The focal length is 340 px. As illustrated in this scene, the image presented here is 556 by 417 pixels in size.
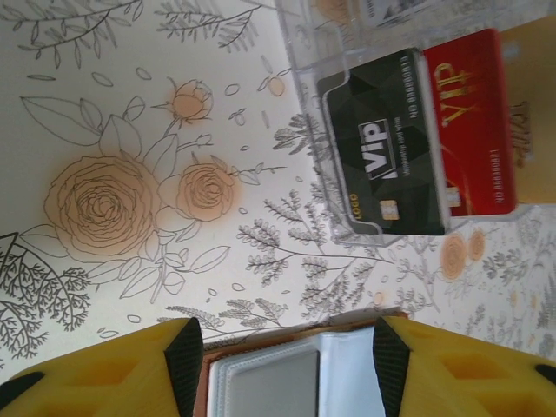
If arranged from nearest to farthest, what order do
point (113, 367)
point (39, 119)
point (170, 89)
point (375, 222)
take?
point (113, 367) < point (39, 119) < point (170, 89) < point (375, 222)

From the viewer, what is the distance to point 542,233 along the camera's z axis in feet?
1.290

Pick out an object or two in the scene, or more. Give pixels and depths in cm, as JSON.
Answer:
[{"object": "card holder", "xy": [287, 378], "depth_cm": 16.9}, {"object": "dark grey VIP card", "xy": [382, 148], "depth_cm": 17.0}]

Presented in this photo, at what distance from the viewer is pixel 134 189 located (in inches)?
5.31

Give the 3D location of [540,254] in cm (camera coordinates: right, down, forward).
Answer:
(30.6, 5.4, 39.4)

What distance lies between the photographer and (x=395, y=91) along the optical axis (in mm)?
156

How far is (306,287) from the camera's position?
18.8 cm

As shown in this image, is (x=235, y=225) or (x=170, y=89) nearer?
(x=170, y=89)

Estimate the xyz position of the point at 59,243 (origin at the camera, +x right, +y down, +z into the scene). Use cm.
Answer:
(-8.0, 1.2, 12.1)

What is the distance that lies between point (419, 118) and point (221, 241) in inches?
4.22

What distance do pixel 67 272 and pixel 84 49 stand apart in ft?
0.269

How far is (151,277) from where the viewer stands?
14.0 cm

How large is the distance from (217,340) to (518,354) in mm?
124

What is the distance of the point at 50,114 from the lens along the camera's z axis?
0.387ft

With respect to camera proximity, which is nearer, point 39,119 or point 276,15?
point 39,119

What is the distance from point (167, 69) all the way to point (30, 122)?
54mm

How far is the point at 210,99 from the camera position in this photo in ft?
0.498

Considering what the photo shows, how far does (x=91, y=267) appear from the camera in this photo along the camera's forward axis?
0.127m
